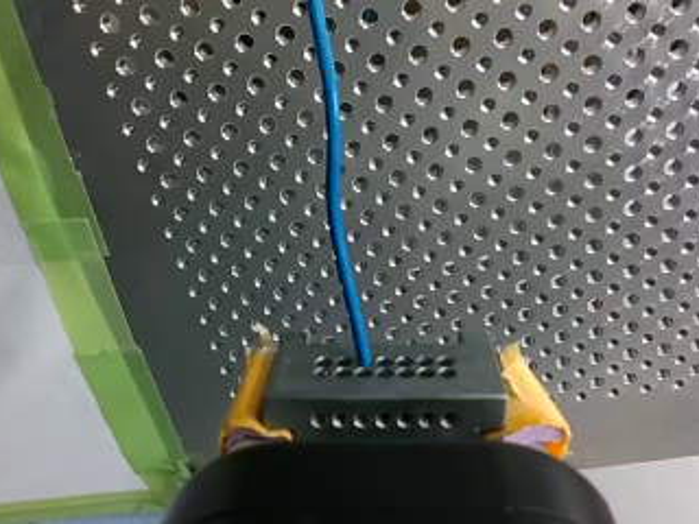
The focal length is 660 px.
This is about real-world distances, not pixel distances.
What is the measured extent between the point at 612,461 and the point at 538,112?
0.855 ft

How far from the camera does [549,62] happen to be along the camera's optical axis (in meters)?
0.314

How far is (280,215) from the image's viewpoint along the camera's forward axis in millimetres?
364

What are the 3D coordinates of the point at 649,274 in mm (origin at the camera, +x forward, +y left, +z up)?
(371, -171, -7)

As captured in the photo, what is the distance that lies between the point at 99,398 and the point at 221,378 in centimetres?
8.5

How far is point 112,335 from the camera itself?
1.349 feet

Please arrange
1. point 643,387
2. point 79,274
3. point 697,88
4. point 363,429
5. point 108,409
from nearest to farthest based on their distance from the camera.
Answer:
point 363,429 < point 697,88 < point 79,274 < point 643,387 < point 108,409

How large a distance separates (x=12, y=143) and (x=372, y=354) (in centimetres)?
30.1

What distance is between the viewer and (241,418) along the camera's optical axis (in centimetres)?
11.2

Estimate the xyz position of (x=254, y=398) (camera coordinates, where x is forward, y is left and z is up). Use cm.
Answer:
(11.7, 1.7, -2.4)

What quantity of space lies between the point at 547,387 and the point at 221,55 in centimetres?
27.7

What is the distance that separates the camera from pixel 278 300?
393 millimetres

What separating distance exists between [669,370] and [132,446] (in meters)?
0.361

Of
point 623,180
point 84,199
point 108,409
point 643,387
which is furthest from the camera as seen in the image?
point 108,409

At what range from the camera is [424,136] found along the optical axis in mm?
341

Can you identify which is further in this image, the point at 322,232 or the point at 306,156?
the point at 322,232

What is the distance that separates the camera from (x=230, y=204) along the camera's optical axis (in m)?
0.361

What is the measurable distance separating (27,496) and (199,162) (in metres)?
0.321

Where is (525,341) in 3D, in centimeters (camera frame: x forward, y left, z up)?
(40.2, -10.9, -4.9)

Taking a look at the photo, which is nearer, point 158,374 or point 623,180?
point 623,180

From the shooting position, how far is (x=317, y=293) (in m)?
0.388

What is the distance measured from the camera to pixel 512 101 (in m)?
0.325

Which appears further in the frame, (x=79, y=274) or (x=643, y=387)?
(x=643, y=387)
